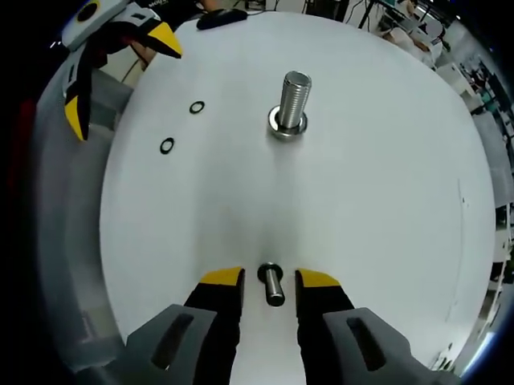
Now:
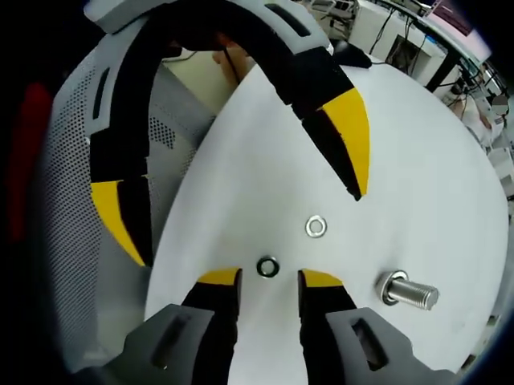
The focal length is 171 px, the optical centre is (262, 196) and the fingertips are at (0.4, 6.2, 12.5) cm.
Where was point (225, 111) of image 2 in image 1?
[141, 84]
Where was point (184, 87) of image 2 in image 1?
[110, 78]
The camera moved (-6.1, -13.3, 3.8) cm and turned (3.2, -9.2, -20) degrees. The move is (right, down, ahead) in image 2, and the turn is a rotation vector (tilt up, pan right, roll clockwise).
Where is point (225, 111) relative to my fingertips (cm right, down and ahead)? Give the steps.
Match in image 1: (141, 84)
Lens distortion: too large to triangulate
Estimated depth ~ 18.0 cm
Right of the camera ~ -4.4 cm
Down from the camera ~ -10.1 cm
Offset = (right, down, depth) - fingertips = (-4.4, -10.1, 18.0) - (0.4, 6.2, 12.5) = (-4.8, -16.3, 5.5) cm
Is that point where the fingertips would close? no
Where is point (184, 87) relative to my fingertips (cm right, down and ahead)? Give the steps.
Match in image 1: (110, 78)
Lens distortion: too large to triangulate
Estimated depth ~ 13.5 cm
Right of the camera ~ -8.0 cm
Down from the camera ~ -11.1 cm
Offset = (right, down, depth) - fingertips = (-8.0, -11.1, 13.5) - (0.4, 6.2, 12.5) = (-8.4, -17.3, 1.0) cm
Is that point where the fingertips would close? no
